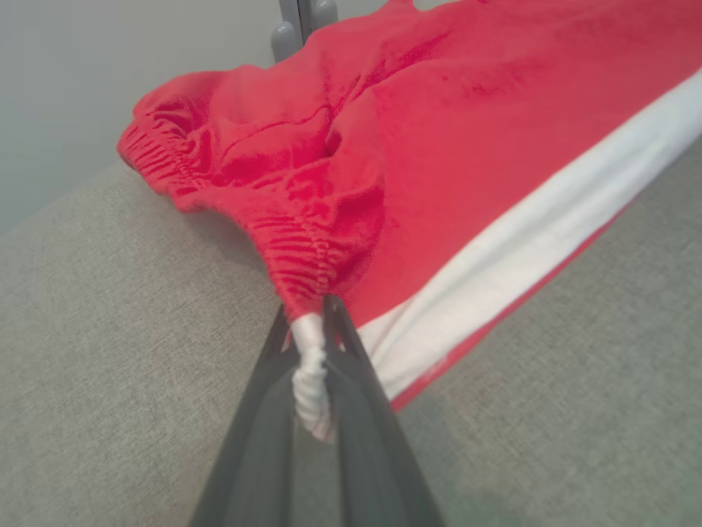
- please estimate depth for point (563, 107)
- ~179 mm.
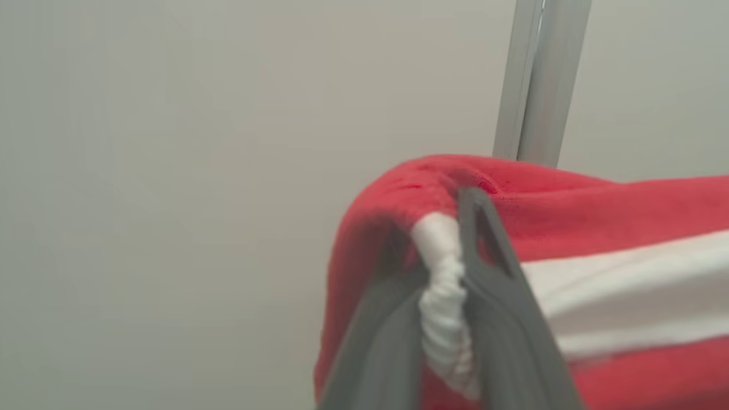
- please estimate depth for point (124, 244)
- ~377 mm.
